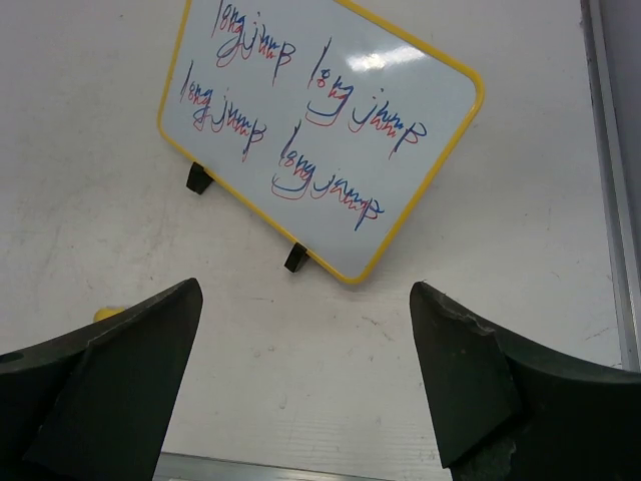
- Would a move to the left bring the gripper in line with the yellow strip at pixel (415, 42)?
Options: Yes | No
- No
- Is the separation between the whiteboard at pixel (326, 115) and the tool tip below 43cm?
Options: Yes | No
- Yes
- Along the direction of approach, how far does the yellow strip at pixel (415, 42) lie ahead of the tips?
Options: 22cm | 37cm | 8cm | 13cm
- 22cm
